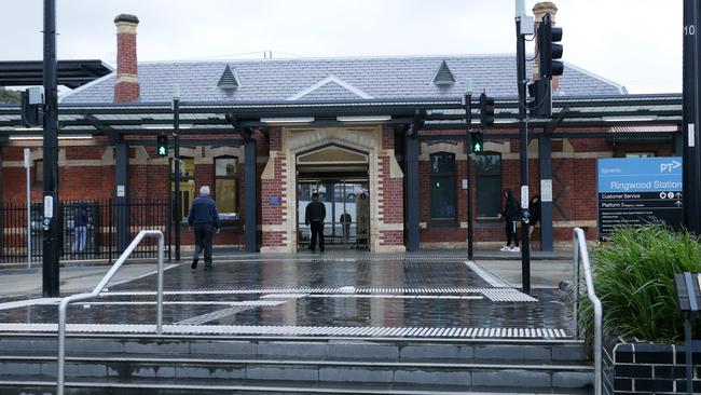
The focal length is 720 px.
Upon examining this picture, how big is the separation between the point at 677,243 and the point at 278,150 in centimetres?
1685

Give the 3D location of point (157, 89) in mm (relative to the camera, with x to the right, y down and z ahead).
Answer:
(-7109, -4003, 26484)

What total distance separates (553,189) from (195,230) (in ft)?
42.0

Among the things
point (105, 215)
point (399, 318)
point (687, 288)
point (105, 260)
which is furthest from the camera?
point (105, 215)

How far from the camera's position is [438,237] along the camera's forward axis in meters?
23.9

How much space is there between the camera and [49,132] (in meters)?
11.3

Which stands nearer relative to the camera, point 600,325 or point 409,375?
point 600,325

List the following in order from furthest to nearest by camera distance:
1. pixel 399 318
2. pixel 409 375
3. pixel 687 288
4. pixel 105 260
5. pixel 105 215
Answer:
pixel 105 215 → pixel 105 260 → pixel 399 318 → pixel 409 375 → pixel 687 288

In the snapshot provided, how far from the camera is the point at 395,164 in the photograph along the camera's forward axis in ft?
72.0

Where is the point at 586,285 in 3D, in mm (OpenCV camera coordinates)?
(2034, 759, 6191)

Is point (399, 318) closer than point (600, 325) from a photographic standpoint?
No

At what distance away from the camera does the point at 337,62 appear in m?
27.8

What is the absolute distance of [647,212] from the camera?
45.5 feet

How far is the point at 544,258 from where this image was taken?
62.6 feet

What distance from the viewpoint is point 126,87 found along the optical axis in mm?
24328

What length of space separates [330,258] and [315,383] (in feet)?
42.1

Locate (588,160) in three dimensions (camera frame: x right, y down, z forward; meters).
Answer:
(7.81, -1.22, 23.55)

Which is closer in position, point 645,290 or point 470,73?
point 645,290

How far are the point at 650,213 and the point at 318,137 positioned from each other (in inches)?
426

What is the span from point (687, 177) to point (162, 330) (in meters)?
5.69

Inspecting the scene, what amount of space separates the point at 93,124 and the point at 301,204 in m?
7.45

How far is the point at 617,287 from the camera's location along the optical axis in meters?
6.07

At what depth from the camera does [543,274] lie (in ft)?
47.9
